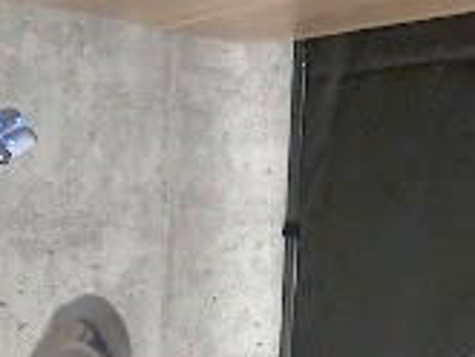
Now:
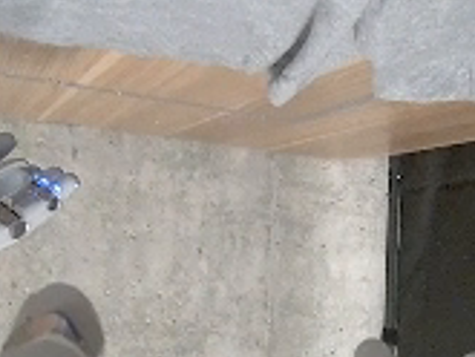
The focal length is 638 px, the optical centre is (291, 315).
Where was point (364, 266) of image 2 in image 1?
[267, 158]
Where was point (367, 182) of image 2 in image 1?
[271, 69]
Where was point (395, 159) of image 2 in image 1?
[300, 45]
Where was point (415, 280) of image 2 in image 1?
[318, 172]
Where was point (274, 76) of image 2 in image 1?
out of view
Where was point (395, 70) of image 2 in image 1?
out of view
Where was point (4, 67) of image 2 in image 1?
out of view
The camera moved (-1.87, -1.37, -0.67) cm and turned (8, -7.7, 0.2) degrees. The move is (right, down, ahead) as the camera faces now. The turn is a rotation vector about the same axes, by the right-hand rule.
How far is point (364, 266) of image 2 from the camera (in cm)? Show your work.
Match in image 1: (267, 158)
Lens distortion: small, but non-square pixels can throw off triangulation
Depth ≈ 108.6 cm
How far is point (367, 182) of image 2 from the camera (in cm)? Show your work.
Match in image 1: (271, 69)
Lens distortion: small, but non-square pixels can throw off triangulation
Depth ≈ 107.7 cm
